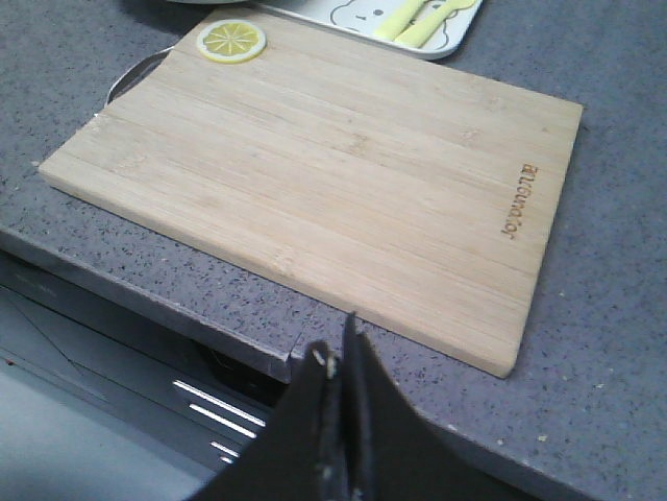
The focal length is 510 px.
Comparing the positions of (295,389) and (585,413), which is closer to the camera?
(295,389)

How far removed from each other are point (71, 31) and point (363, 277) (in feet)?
1.155

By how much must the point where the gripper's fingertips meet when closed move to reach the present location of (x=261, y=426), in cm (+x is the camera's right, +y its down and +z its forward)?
(-7.3, 15.8, 40.5)

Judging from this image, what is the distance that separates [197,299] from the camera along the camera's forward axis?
31.2 centimetres

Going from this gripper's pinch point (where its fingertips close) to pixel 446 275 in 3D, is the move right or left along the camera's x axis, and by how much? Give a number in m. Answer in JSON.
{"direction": "right", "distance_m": 0.066}

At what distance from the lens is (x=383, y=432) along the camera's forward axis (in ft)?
0.250

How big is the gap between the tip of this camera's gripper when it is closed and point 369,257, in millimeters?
199

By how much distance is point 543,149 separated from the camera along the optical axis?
370 mm

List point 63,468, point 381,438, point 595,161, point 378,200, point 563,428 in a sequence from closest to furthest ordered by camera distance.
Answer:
point 381,438
point 563,428
point 378,200
point 595,161
point 63,468

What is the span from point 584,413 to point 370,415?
24.3 centimetres

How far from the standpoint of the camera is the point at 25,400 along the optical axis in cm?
106.3

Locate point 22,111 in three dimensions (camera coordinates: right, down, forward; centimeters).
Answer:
(-23.8, -9.8, 40.1)

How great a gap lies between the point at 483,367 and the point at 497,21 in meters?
0.358

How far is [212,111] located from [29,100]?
15.0 cm

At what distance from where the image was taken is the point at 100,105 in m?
0.406

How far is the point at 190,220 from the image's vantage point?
32.6 cm

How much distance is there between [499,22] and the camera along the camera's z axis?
49.6cm

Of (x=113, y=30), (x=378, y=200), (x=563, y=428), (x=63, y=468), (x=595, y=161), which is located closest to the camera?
(x=563, y=428)

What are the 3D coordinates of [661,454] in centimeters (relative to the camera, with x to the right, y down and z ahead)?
(17.0, 11.1, 26.5)

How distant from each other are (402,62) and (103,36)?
259mm

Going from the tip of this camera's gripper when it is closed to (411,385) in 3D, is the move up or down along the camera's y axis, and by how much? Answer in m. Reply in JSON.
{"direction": "down", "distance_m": 0.049}

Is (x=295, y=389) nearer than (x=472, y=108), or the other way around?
(x=295, y=389)

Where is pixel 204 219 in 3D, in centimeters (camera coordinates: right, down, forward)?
(-8.0, -1.2, 32.7)

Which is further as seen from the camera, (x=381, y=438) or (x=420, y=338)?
(x=420, y=338)

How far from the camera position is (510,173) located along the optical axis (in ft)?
1.166

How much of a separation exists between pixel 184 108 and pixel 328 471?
35.9 cm

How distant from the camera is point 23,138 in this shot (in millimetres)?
385
